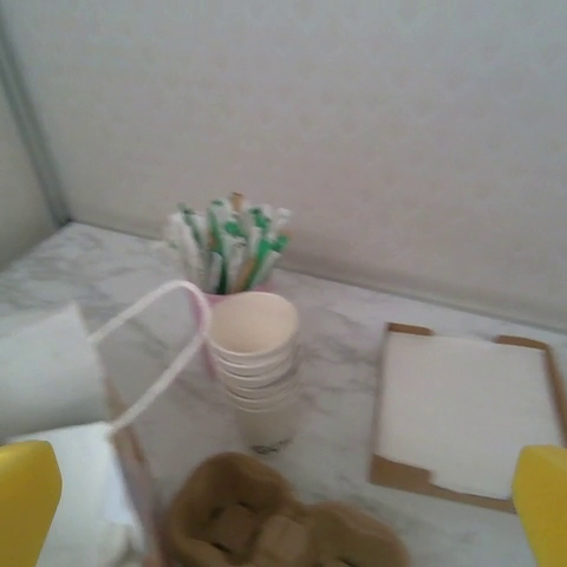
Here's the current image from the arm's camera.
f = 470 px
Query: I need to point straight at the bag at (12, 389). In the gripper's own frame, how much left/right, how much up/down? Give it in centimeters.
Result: Left by 22 centimeters and down by 17 centimeters
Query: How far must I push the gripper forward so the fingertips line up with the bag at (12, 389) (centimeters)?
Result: 23 centimeters
